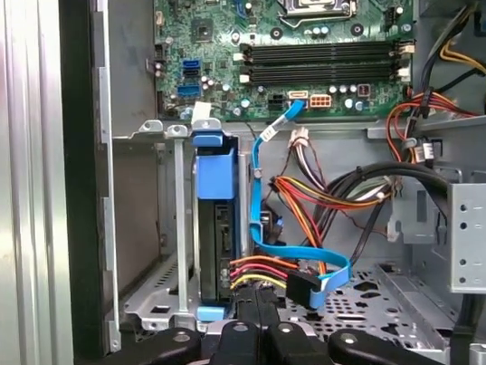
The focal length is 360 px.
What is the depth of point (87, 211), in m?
0.210
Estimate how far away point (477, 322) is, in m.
0.212
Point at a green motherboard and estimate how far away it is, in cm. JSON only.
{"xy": [264, 25], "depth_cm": 34.8}
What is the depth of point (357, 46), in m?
0.334
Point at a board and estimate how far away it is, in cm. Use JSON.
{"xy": [198, 27], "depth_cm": 35.5}
